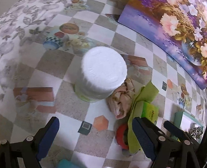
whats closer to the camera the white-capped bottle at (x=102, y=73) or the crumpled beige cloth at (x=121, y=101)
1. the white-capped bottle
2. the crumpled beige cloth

1

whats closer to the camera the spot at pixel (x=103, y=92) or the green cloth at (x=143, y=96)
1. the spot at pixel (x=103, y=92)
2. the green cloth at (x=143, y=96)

1

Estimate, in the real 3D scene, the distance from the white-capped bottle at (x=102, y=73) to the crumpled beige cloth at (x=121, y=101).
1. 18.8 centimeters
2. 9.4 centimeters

2

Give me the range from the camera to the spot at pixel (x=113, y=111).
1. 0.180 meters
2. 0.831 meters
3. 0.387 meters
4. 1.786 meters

1

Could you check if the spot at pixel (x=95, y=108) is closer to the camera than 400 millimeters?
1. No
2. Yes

2

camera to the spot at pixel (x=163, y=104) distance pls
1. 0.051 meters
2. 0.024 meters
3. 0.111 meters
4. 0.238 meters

4

